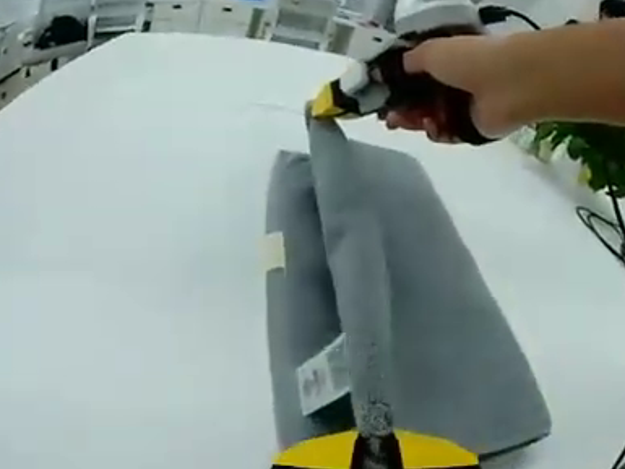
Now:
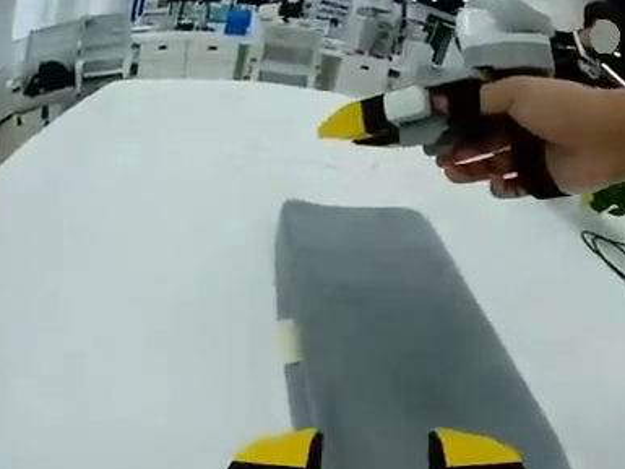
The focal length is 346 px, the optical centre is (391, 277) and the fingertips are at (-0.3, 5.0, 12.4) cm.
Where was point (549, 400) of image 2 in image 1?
[529, 347]
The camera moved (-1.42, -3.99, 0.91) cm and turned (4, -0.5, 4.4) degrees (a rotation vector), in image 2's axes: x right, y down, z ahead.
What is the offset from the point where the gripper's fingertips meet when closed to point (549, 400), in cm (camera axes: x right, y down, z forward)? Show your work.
Same point in image 1: (529, 347)
Lens distortion: too large to triangulate
Depth ≈ 28.7 cm
Right of the camera ≈ 14.9 cm
Down from the camera ≈ 11.5 cm
Offset = (right, down, depth) − fingertips = (14.9, 11.5, 28.7) − (-0.3, 5.0, 12.4) = (15.2, 6.5, 16.3) cm
If I closed now, would that point be between the fingertips? no
